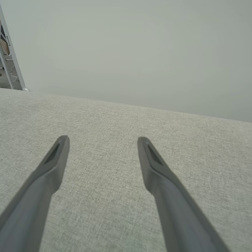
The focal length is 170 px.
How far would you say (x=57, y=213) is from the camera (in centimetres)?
13.5

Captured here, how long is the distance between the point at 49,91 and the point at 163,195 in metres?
0.70

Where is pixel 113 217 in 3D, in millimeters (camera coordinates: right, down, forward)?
(-10, 73, 137)

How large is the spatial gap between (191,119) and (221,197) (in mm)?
151

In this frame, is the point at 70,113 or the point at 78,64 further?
the point at 78,64

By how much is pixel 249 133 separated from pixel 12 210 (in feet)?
0.96

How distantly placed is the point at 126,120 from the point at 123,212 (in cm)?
15.2

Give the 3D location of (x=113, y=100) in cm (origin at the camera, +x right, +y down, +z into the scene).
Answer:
(-4.4, -8.7, 58.2)

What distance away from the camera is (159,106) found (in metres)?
0.54

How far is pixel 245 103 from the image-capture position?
0.47m

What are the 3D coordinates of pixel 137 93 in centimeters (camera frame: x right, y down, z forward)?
(3.5, -10.1, 54.2)

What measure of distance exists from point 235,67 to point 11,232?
19.90 inches

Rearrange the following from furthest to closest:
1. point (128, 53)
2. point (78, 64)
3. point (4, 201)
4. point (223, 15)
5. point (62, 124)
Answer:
point (78, 64), point (128, 53), point (223, 15), point (62, 124), point (4, 201)

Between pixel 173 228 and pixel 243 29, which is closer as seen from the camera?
pixel 173 228

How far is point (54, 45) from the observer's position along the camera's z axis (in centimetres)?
54.9

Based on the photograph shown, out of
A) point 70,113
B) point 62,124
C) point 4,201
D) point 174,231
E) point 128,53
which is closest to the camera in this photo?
point 174,231

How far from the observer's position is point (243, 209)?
6.04 inches

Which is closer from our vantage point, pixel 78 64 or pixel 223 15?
pixel 223 15

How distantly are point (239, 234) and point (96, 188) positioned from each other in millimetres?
114

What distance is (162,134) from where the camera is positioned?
24.0cm

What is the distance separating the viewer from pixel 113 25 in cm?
46.0

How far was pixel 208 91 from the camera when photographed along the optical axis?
1.563 ft

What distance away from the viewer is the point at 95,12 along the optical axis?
455 millimetres
